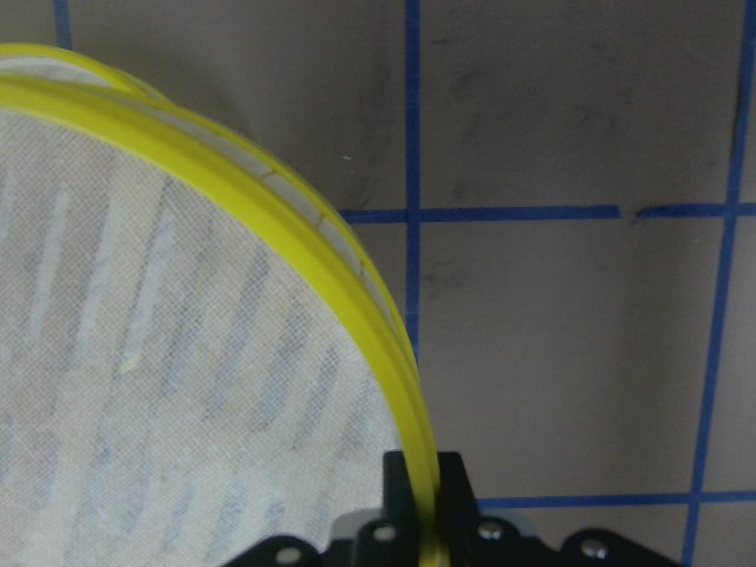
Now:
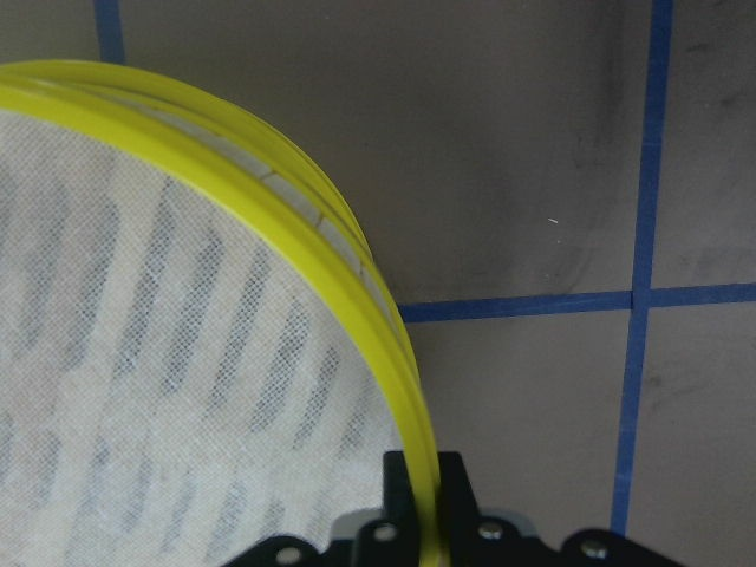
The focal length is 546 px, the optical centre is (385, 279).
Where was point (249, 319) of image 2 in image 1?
moved
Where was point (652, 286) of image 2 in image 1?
[421, 206]
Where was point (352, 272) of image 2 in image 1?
moved
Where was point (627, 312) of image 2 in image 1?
[404, 224]
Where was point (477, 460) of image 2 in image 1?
hidden
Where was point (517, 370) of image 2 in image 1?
hidden
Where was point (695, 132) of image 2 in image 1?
[442, 99]
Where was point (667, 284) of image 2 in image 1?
[432, 205]
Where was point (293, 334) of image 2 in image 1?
moved
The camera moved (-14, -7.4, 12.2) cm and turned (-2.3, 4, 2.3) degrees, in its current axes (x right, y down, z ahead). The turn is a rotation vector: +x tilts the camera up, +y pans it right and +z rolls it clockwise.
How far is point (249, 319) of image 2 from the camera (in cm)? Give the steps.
Same point in image 1: it moved, so can't triangulate
Depth by eye ≈ 18.1 cm
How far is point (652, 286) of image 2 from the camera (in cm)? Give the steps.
Same point in image 1: (421, 206)
Lens distortion: small
With the camera's turn undone = (421, 206) rotated by (2.3, -4, -2.3) degrees = (380, 183)
Parallax in x = 380 - 652 = -272 px
Pixels from centre = 380 - 385 = -5 px
Depth = (focal length * move right - pixels from centre * move ahead) / parallax = (546 * (-14) - (-5) * 12.2) / (-272) = (-7644 - (-61)) / (-272) = -7583 / (-272) = 27.9 cm
